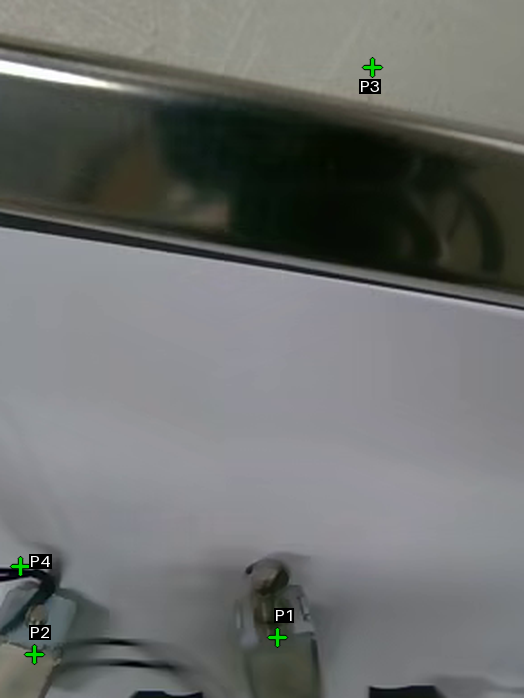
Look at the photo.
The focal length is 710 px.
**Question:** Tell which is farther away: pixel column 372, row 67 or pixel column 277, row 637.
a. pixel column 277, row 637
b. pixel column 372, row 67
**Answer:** a

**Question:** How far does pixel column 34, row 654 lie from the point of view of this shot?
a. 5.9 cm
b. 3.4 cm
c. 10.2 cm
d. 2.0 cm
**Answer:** c

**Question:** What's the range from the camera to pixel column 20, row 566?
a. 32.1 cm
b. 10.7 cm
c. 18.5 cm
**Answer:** b

